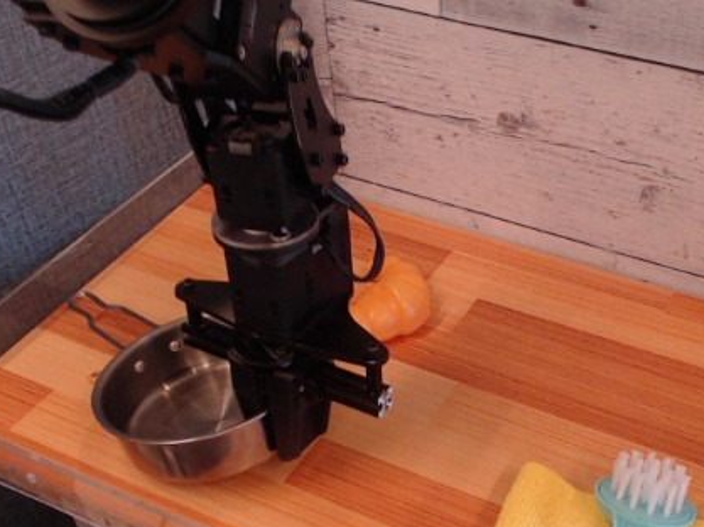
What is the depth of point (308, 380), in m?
0.412
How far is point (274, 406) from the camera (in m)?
0.443
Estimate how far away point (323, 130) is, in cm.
37.0
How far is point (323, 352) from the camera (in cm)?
39.7
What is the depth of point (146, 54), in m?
0.305
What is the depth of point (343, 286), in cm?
42.2
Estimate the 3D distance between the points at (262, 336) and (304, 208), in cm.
5.4
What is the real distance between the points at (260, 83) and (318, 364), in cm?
12.4
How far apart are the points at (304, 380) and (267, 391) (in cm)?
3.2
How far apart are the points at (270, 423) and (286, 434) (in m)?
0.016
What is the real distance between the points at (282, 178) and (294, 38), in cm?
4.8
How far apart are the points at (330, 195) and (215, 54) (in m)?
0.107
